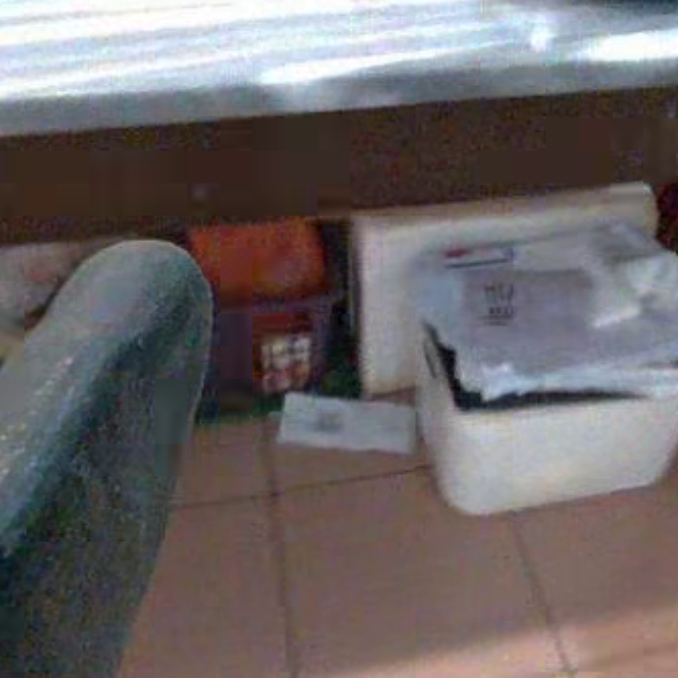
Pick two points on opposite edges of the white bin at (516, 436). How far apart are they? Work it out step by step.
Actual span ≈ 29.8 cm
Opposite edges: (420, 417), (667, 467)
Span in pixels = √((667 − 420)² + (467 − 417)²) = 252 px
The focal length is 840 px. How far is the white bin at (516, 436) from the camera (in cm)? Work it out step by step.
Distance = focal length × actual span / span in pixels = 840 × 29.8 / 252 = 99.3 cm
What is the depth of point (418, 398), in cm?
100.5
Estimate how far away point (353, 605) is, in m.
0.88
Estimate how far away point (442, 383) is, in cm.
85.2
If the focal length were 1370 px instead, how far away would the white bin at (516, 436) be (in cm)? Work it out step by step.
Distance = focal length × actual span / span in pixels = 1370 × 29.8 / 252 = 162.0 cm
